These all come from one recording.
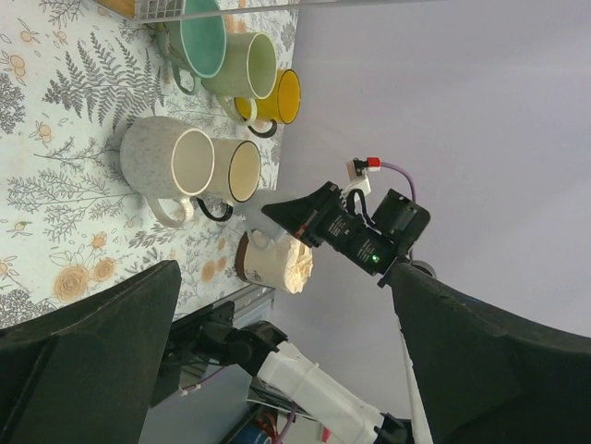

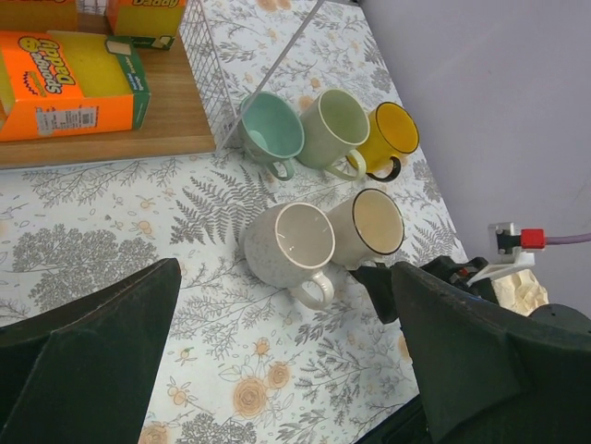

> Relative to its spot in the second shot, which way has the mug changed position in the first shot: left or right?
Left.
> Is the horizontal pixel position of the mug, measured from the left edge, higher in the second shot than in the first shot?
Yes.
